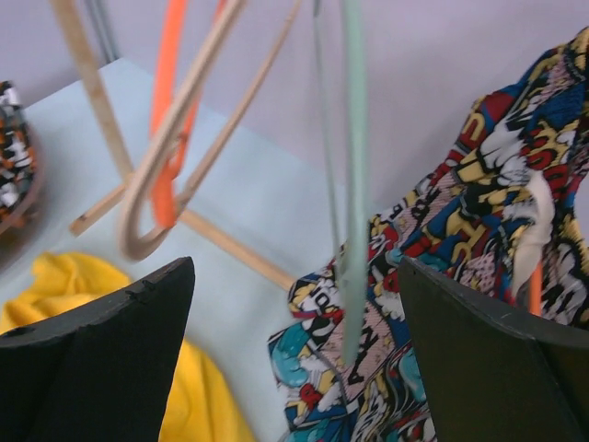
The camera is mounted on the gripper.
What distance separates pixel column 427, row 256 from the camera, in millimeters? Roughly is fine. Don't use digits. three hundred eighty-six millimetres
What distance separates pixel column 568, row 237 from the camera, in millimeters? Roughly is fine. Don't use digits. two hundred thirty-seven millimetres
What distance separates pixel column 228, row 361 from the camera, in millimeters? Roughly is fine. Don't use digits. five hundred forty-eight millimetres
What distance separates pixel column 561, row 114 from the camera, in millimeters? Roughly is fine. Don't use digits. two hundred seventy-nine millimetres
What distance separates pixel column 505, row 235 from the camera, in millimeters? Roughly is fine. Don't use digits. two hundred sixty-eight millimetres
